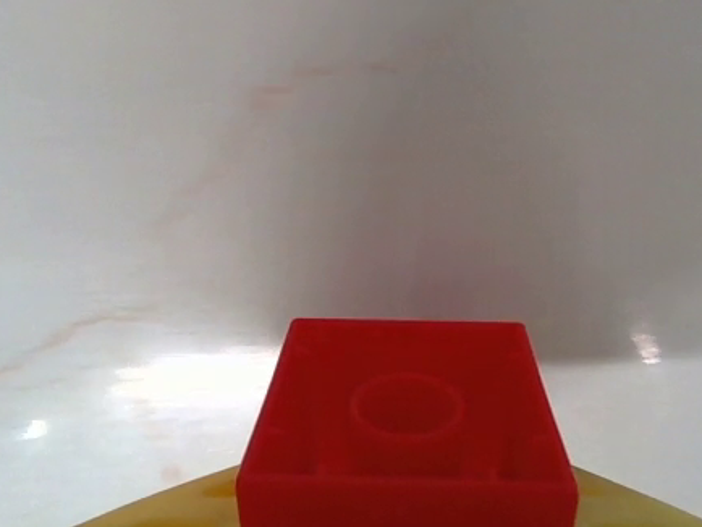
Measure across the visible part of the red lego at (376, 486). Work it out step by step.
Real size ≈ 3.1 cm
Edge pixels: (236, 486), (575, 486)
Size in the image = 575 − 236 = 339 px
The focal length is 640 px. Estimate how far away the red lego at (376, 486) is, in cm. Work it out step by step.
Distance = focal length × real size ÷ size in the image = 640 × 3.1 ÷ 339 = 5.9 cm
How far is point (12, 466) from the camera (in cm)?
12.7
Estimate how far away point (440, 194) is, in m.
0.10
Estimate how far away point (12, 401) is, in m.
0.12
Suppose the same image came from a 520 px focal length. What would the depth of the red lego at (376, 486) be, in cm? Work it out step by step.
Distance = focal length × real size ÷ size in the image = 520 × 3.1 ÷ 339 = 4.8 cm
